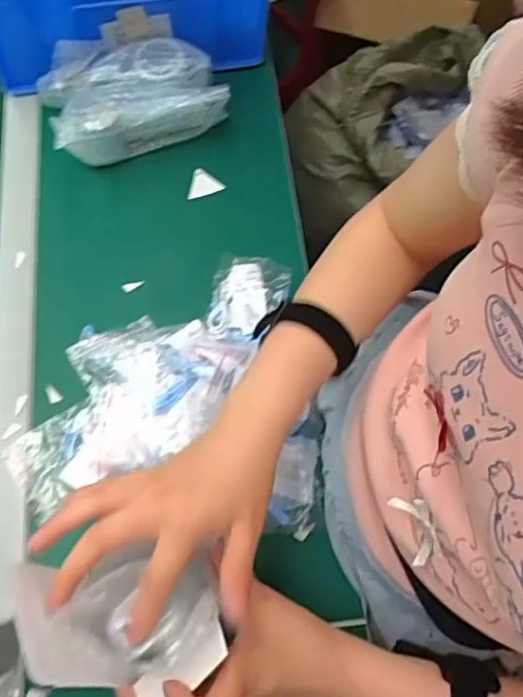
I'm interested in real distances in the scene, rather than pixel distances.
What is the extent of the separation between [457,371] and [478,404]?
0.063 ft

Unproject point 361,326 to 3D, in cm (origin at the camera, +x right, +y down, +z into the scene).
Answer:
(7.0, -1.7, 40.8)

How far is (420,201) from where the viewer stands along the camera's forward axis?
0.38 metres

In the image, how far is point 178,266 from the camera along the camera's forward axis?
0.65 meters

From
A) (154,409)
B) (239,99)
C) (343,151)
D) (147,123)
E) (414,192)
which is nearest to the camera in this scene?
(414,192)

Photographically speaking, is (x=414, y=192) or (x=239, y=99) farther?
(x=239, y=99)

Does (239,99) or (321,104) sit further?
(321,104)

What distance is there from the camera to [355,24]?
4.167ft

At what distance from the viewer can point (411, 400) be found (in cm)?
37.7

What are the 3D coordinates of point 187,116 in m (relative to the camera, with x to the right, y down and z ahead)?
(-0.085, -0.262, 0.614)

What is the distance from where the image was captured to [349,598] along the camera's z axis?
21.00 inches

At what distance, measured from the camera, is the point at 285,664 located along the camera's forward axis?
0.35 meters

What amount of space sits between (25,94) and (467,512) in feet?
2.21

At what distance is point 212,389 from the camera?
1.756 feet

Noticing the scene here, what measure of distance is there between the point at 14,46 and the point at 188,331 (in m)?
0.39

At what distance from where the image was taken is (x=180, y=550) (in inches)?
12.50

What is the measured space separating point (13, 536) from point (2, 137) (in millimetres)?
463

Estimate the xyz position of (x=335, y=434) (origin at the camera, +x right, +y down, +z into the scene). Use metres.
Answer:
(0.063, 0.072, 0.498)

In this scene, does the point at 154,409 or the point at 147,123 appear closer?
the point at 154,409

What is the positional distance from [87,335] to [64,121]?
229 millimetres

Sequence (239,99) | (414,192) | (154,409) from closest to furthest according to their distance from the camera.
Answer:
(414,192)
(154,409)
(239,99)

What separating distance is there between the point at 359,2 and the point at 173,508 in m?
1.30

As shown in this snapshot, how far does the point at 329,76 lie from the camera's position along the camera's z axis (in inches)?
43.08
